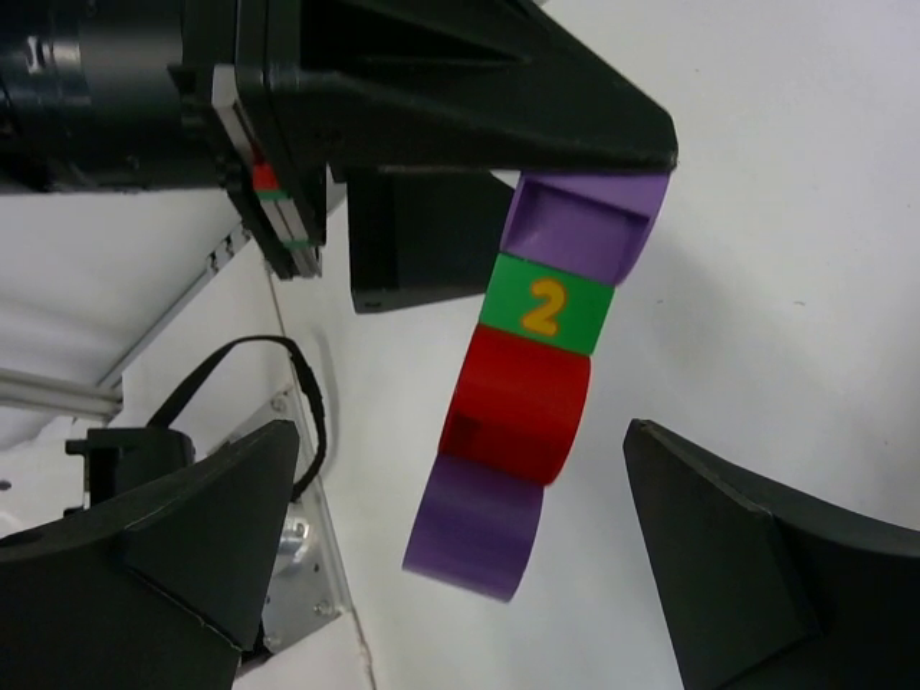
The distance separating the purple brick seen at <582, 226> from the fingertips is 0.06 metres.
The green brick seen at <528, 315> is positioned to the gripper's right.
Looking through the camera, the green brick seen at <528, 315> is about 0.14 metres away.
